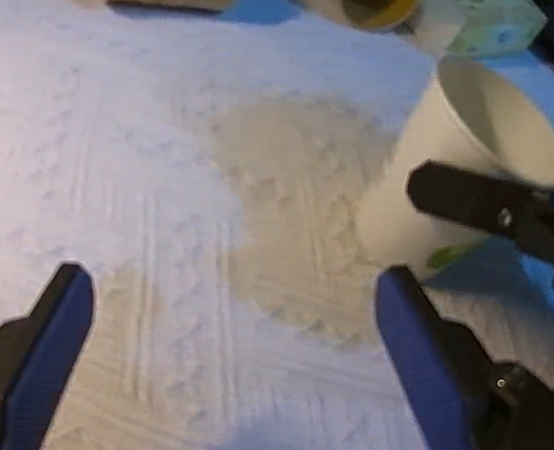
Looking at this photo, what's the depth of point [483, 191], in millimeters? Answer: 159mm.
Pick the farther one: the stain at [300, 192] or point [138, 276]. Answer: The stain at [300, 192].
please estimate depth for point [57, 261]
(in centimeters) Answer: 18.3cm.
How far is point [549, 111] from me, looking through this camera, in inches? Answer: 14.6in.
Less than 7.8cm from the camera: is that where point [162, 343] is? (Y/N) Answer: N.
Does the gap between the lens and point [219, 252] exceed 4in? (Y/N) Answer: Y.
